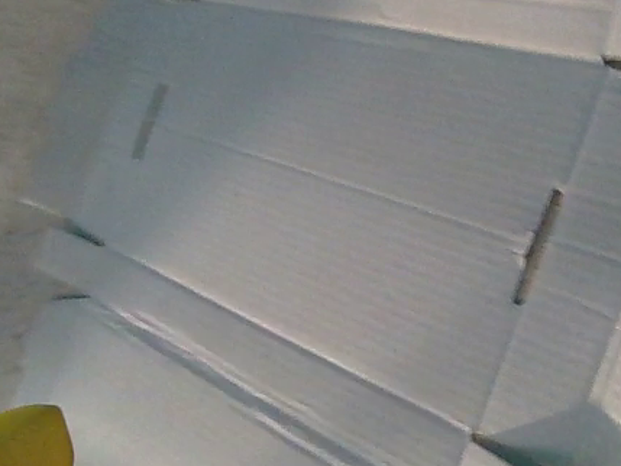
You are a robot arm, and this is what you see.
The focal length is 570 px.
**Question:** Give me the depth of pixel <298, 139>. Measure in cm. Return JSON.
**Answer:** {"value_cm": 24.0}

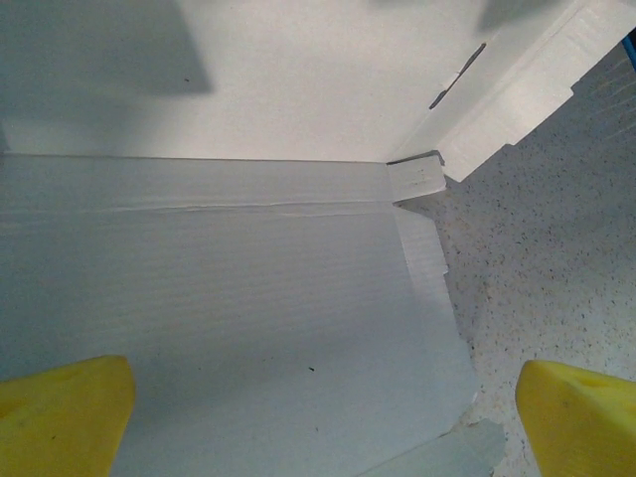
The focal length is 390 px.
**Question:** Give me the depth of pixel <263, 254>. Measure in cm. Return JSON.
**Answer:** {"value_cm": 18.4}

